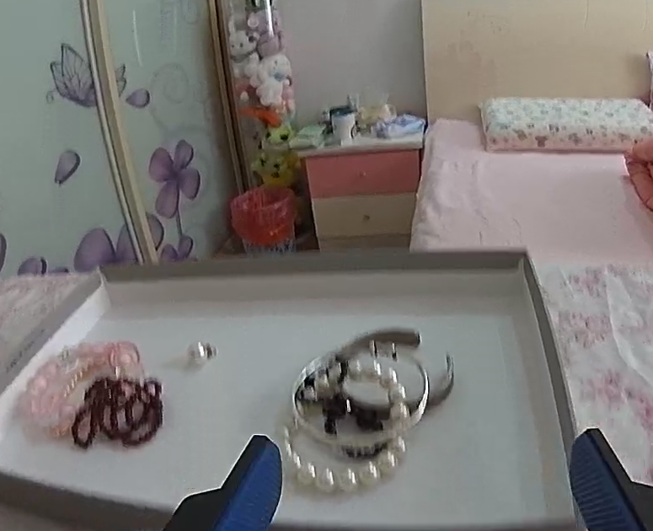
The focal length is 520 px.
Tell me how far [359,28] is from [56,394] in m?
2.04

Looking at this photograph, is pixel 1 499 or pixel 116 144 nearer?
pixel 1 499

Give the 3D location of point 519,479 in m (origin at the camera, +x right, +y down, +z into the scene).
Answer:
(0.079, 0.090, 0.194)

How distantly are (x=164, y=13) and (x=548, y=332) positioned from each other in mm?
1914

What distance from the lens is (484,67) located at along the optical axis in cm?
188.8

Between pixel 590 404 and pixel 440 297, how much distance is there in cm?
12.7

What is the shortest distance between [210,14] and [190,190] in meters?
0.79

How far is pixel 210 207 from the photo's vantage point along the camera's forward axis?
83.32 inches

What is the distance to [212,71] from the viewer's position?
6.902 feet

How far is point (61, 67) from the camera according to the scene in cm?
126.8

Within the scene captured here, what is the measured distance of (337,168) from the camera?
193.4 cm

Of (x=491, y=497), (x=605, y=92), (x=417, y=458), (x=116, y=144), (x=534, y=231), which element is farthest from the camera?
(x=605, y=92)

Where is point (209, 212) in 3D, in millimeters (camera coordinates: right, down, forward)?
(-488, -219, 2114)

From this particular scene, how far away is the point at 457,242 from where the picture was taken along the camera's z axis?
109.2cm

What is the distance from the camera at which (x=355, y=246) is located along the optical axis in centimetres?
205.5

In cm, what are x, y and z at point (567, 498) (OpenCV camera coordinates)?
(9.2, 9.1, 17.2)

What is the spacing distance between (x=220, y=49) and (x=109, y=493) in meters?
2.22

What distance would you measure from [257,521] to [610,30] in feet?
7.16

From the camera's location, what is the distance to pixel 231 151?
7.591 ft

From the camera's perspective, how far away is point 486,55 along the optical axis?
73.55 inches

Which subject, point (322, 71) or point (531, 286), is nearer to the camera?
point (531, 286)

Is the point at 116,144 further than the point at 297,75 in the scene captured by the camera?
No

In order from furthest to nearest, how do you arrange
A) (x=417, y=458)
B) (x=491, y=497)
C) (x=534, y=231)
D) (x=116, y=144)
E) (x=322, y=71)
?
1. (x=322, y=71)
2. (x=116, y=144)
3. (x=534, y=231)
4. (x=417, y=458)
5. (x=491, y=497)
